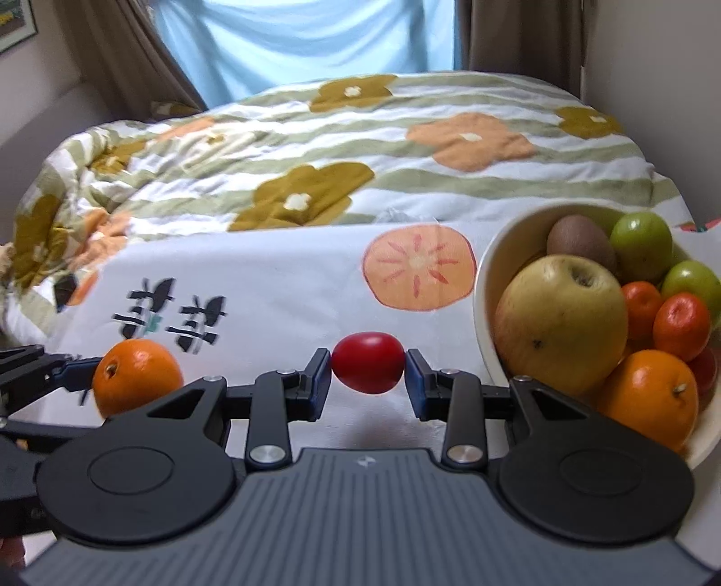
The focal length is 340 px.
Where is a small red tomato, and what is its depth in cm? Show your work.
Location: (368, 363)
Edges: (368, 331), (368, 394)
Apparent size = 394 - 331 = 63 px
Physical size ≈ 2.6 cm
Distance from the camera = focal length · physical size / apparent size = 340 · 2.6 / 63 = 14.0 cm
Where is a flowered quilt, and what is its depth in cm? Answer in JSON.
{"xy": [338, 149], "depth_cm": 72.6}
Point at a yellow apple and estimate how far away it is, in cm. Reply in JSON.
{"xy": [561, 320], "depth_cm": 12.8}
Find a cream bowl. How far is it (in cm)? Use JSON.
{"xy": [484, 289], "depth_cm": 17.7}
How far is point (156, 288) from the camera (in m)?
0.266
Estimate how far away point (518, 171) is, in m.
0.608
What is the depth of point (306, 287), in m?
0.242
